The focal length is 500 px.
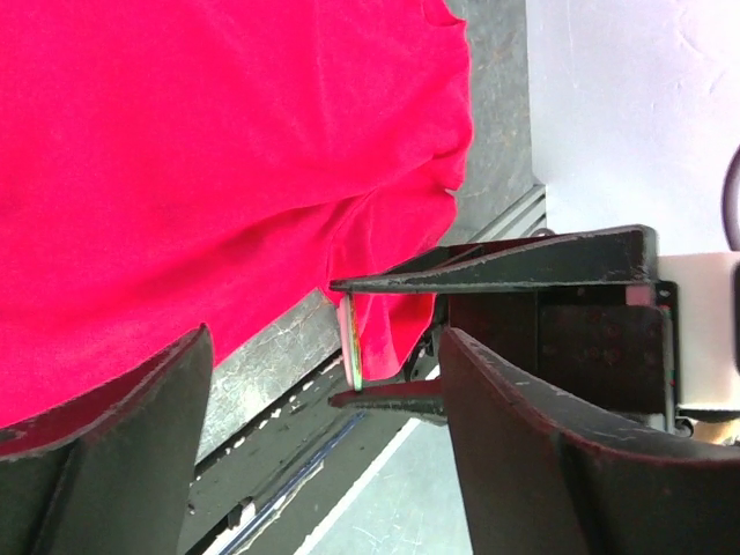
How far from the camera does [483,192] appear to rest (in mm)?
567

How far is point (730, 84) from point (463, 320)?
0.524 meters

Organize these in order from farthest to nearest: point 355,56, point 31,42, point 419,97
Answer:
point 419,97, point 355,56, point 31,42

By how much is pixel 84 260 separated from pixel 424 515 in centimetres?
45.0

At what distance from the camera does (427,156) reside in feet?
1.381

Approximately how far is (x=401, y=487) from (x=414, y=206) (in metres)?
0.268

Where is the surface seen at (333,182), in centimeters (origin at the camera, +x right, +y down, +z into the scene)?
(-2.5, -6.5, 33.9)

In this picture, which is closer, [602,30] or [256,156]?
[256,156]

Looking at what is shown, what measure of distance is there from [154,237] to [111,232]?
0.071ft

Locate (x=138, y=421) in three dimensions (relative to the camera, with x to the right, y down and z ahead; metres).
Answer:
(-0.041, 0.025, 0.085)

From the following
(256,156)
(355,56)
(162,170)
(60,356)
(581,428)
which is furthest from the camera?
(355,56)

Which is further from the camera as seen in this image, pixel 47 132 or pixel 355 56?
pixel 355 56

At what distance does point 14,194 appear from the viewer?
0.620 feet

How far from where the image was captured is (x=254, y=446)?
1.048ft

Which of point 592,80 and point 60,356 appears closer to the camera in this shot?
point 60,356

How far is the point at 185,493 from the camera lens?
0.114 m

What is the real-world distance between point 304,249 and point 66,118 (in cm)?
16.3

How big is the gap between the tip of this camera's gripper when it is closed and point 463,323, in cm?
12.6

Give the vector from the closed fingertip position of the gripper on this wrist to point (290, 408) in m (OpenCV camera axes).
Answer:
(-0.042, 0.072, 0.196)

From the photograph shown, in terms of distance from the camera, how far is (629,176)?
66.7cm

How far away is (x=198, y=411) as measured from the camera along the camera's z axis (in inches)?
4.92

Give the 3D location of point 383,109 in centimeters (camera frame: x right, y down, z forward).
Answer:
(0.9, -12.9, 38.6)

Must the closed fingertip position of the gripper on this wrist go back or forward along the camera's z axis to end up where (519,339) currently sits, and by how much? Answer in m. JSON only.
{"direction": "forward", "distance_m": 0.088}

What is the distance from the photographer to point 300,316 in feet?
1.124

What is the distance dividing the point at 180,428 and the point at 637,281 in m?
0.170

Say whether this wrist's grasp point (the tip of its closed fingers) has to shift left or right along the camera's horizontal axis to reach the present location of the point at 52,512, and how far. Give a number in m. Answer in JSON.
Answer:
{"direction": "left", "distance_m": 0.025}

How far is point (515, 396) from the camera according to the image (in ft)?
0.309
